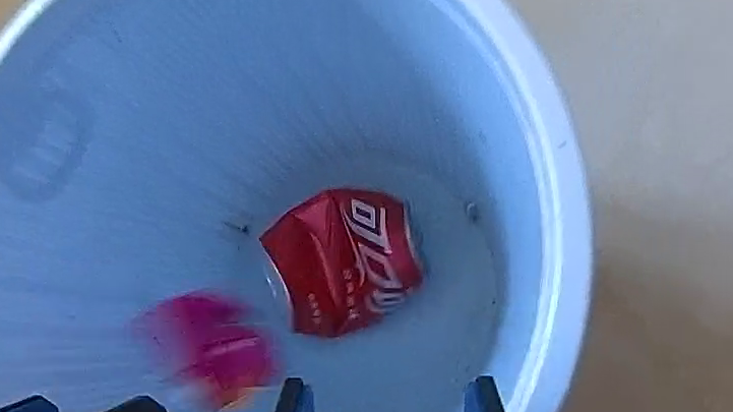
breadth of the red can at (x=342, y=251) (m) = 0.080
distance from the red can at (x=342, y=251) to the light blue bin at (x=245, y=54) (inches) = 5.7
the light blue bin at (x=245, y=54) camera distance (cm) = 24.3
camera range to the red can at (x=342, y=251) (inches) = 14.1
